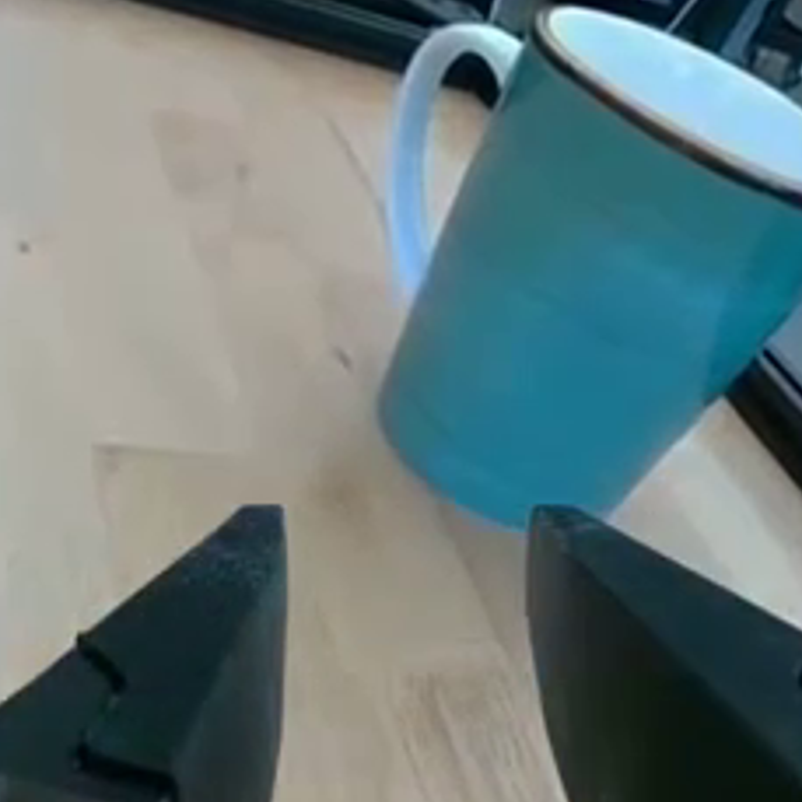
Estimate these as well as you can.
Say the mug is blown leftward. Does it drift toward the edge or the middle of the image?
the middle

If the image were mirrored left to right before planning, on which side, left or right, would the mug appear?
left

